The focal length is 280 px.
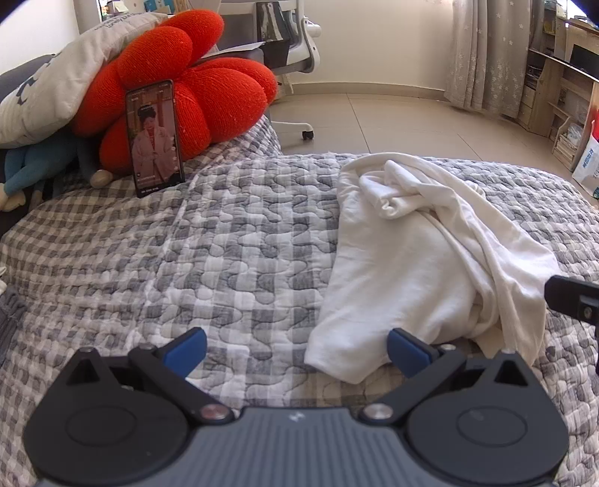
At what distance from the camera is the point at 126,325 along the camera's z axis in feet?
0.709

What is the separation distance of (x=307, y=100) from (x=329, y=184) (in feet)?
5.920

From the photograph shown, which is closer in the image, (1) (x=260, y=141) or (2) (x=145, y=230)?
(2) (x=145, y=230)

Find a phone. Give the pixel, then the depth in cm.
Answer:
(154, 138), 32.7 cm

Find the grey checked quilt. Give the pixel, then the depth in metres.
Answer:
[232,255], 0.247 metres

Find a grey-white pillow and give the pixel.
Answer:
(56, 89)

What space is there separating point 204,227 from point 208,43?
38.6cm

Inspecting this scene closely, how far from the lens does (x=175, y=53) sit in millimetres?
315

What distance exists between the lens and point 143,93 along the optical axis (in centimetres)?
29.8

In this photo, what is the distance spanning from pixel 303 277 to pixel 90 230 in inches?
12.99

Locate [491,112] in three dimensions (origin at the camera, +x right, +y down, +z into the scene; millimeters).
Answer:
(1530, -1188, 1543)

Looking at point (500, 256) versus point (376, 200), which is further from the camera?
point (376, 200)

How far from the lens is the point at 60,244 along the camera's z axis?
1.053 ft

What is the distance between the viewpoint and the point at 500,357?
0.073 meters

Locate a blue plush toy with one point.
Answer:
(37,164)

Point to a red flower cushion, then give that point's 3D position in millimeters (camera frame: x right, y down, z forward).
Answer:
(187, 86), at (-175, -286, 360)

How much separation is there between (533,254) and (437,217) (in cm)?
8.6

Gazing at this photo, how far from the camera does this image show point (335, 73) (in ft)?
5.773

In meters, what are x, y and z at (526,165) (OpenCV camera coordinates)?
(1.318, -0.566, 1.120)

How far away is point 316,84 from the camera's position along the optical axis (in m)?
1.802

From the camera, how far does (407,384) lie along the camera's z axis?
7.0 centimetres

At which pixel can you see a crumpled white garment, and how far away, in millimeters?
(423, 262), 172 millimeters

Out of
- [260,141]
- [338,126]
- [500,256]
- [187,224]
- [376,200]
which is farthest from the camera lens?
[338,126]
